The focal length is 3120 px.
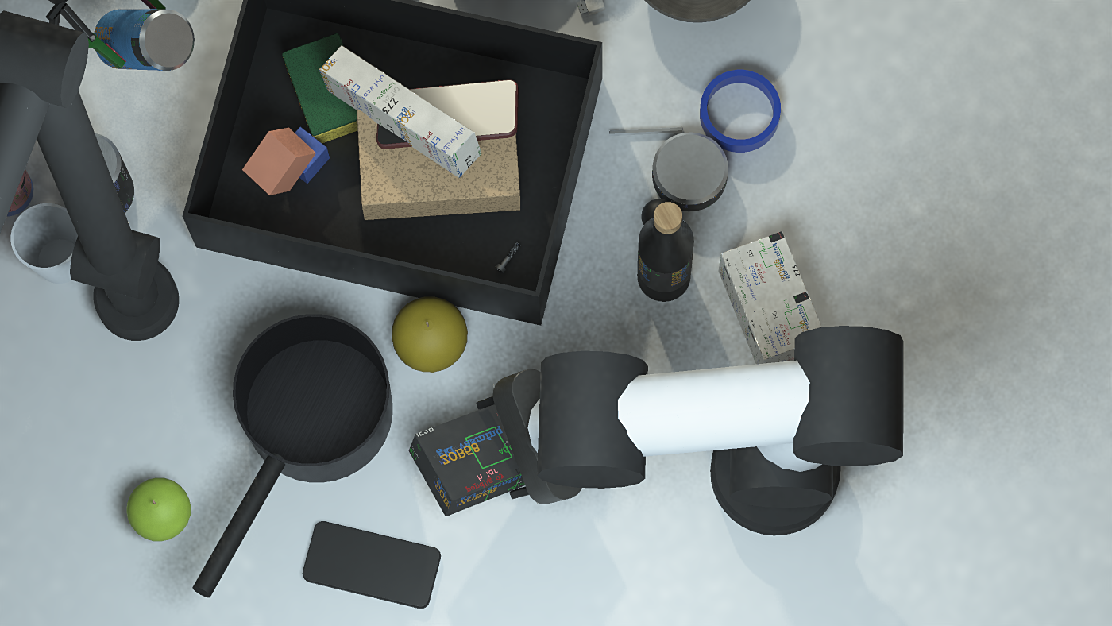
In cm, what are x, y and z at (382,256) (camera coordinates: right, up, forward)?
(-19.5, 6.4, 350.8)

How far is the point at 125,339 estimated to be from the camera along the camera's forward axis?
3.49 meters

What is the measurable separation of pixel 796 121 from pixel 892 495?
44.5 centimetres

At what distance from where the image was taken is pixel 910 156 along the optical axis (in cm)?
353.3

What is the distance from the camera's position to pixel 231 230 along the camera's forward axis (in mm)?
3410

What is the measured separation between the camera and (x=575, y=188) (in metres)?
3.53

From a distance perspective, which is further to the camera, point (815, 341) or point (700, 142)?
point (700, 142)

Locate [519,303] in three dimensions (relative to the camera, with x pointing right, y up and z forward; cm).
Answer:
(-4.0, 1.0, 341.9)

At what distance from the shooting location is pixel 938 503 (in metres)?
3.43

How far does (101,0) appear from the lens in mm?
3597

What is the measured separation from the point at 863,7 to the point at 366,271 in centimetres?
65.5

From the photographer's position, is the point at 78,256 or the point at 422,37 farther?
the point at 422,37

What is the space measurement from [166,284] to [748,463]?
27.44 inches

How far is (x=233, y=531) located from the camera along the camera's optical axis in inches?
130.54

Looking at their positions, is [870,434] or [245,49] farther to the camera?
[245,49]

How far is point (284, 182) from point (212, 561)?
0.45 meters

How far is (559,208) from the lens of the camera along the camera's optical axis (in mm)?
3397
